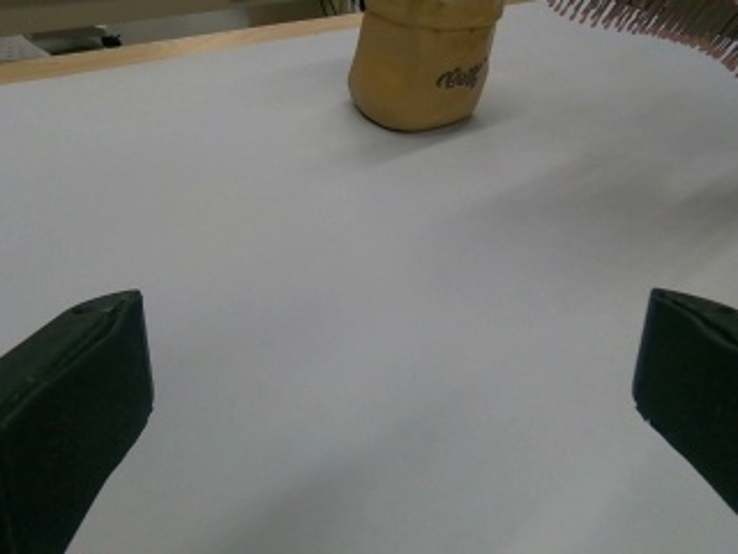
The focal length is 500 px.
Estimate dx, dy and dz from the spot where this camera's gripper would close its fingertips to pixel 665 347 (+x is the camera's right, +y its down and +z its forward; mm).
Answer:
(47, 4, -28)

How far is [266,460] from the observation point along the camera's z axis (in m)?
0.145

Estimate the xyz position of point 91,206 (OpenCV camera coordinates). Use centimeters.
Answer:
(-12.7, -3.2, 22.1)

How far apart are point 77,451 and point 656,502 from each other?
15.6 cm

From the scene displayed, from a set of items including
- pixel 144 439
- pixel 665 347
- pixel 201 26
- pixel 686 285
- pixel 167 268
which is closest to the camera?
pixel 665 347

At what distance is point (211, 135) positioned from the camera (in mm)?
280

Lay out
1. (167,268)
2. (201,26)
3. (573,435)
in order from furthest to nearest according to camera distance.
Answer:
(201,26) → (167,268) → (573,435)

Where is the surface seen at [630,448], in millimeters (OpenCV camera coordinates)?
(83, 55, 164)

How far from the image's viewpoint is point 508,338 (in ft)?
0.632

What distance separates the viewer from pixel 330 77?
0.357 m

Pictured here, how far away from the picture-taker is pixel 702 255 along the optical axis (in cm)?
24.6

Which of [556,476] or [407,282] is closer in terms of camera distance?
[556,476]

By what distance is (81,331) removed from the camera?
7.1 cm

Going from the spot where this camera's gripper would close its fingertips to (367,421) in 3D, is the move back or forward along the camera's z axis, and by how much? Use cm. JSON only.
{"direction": "forward", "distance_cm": 4.5}

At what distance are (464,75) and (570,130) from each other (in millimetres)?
90

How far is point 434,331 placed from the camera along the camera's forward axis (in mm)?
191

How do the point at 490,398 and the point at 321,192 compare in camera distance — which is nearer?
the point at 490,398

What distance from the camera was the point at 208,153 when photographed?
265 mm

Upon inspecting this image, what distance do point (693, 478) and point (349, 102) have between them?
0.269 meters

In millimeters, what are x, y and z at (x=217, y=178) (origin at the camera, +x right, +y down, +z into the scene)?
(-77, -50, 249)

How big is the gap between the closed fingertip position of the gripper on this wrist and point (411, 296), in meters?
0.090

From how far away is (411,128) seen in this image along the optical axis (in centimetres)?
29.8

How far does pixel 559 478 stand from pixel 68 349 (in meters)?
0.140

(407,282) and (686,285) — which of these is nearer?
(407,282)

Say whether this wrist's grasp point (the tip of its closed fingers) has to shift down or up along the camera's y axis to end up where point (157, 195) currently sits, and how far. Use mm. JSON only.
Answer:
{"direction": "up", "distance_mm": 47}

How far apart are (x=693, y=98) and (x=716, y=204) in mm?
164

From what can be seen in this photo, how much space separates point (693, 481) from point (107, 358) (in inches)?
6.68
